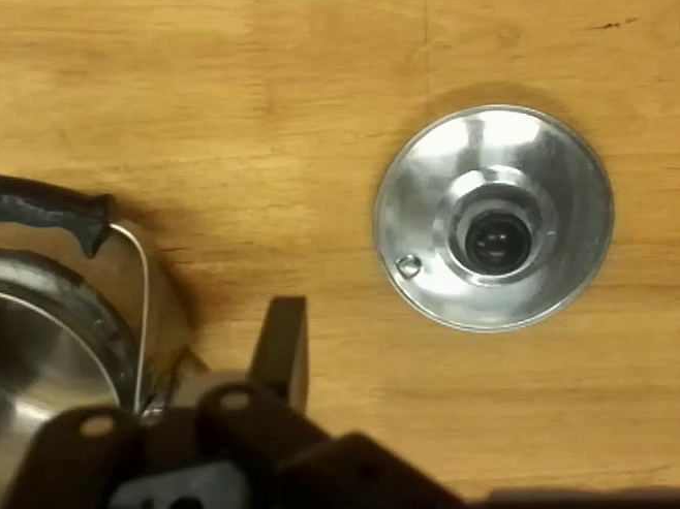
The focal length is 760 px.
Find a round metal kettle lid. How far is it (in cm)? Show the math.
Pixel: (494, 214)
Opposite edges: (386, 271), (601, 164)
Span in the image = sqrt((601 - 386)**2 + (271 - 164)**2) = 240 px
Physical span ~ 9.5 cm
Distance from the camera = focal length * physical span / span in the image = 760 * 9.5 / 240 = 30.1 cm
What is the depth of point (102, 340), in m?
0.26
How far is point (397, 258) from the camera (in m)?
0.31
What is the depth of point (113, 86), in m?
0.30
